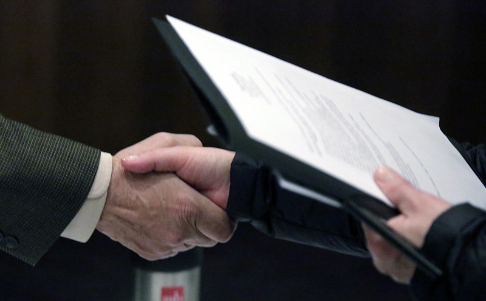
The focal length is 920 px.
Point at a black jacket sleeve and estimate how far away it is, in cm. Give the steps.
Location: (290, 211)
Opposite edges: (231, 182), (367, 253)
Size in pixels = √((367 − 231)² + (253 − 182)²) = 153 px
Physical size ≈ 15.5 cm
Distance = focal length × physical size / size in pixels = 920 × 15.5 / 153 = 93.2 cm
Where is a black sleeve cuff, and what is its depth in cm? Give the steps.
Location: (248, 190)
Opposite edges: (247, 157), (248, 221)
Size in pixels = √((248 − 247)² + (221 − 157)²) = 64 px
Physical size ≈ 6.5 cm
Distance = focal length × physical size / size in pixels = 920 × 6.5 / 64 = 93.4 cm
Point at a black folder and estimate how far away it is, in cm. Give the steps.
Location: (284, 162)
Opposite edges: (153, 20), (437, 276)
Size in pixels = √((437 − 153)² + (276 − 20)²) = 382 px
Physical size ≈ 26.9 cm
Distance = focal length × physical size / size in pixels = 920 × 26.9 / 382 = 64.8 cm
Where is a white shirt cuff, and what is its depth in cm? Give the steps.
Location: (91, 204)
Opposite edges: (76, 240), (110, 154)
Size in pixels = √((110 − 76)² + (240 − 154)²) = 92 px
Physical size ≈ 9.7 cm
Distance = focal length × physical size / size in pixels = 920 × 9.7 / 92 = 97.0 cm
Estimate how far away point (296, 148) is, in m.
0.640
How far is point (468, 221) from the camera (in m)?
0.663
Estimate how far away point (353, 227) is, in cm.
89.5
